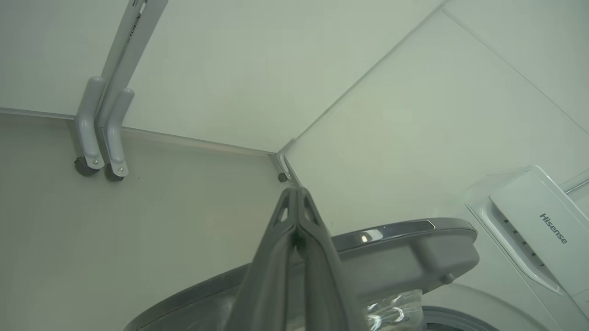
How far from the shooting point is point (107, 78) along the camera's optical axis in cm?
61.2

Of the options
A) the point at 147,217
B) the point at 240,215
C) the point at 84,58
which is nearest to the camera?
the point at 84,58

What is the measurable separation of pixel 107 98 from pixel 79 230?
1.275ft

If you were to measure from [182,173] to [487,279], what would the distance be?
991 mm

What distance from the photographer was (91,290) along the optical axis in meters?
0.504

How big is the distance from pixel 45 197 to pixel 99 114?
282 mm

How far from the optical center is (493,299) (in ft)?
1.304

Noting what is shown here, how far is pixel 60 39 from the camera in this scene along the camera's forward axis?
48.9 centimetres

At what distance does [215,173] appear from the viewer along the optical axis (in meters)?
1.055

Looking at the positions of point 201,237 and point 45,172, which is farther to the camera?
point 201,237

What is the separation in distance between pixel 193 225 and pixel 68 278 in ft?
1.181

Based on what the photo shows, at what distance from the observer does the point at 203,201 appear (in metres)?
0.905

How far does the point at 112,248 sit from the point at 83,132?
1.203 ft

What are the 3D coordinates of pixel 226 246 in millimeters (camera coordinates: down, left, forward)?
(269, 259, 849)

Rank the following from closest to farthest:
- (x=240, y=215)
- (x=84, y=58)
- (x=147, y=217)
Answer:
(x=84, y=58)
(x=147, y=217)
(x=240, y=215)

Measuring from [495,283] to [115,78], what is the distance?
3.347 feet

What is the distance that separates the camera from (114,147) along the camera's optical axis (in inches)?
27.67

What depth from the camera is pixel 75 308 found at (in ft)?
1.523

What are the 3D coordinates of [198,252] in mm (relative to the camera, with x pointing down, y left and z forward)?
(262, 326, 755)

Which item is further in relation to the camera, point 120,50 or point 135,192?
point 135,192

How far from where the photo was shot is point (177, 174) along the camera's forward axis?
89.9 centimetres

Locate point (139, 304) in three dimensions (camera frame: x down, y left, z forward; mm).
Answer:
(328, 395, 554)
